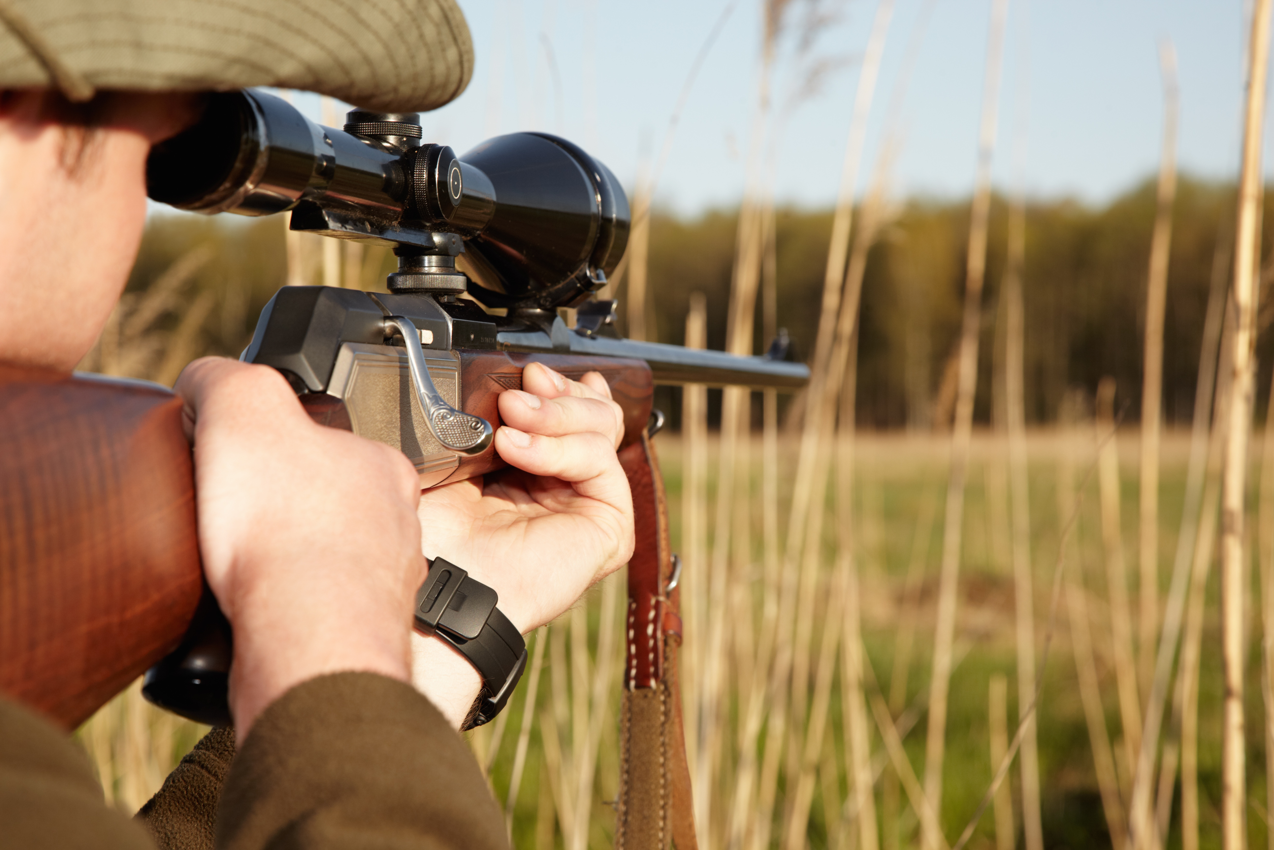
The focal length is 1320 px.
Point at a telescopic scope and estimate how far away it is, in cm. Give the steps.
Position in the image: (406, 196)
Edges: (154, 147), (625, 242)
Apparent size = √((625 − 154)² + (242 − 147)²) = 480 px
True size ≈ 19.2 cm
Depth = focal length × true size / apparent size = 1320 × 19.2 / 480 = 52.8 cm
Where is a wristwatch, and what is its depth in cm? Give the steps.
Position in the image: (473, 632)
Edges: (433, 560), (507, 701)
Apparent size = √((507 − 433)² + (701 − 560)²) = 159 px
True size ≈ 6.6 cm
Depth = focal length × true size / apparent size = 1320 × 6.6 / 159 = 54.8 cm
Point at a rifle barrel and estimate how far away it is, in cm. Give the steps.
Position in the image: (664, 360)
Edges: (498, 334), (807, 380)
Apparent size = √((807 − 498)² + (380 − 334)²) = 312 px
True size ≈ 17.5 cm
Depth = focal length × true size / apparent size = 1320 × 17.5 / 312 = 74.0 cm
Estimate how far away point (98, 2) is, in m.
0.364
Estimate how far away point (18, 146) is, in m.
0.378
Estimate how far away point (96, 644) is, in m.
0.373
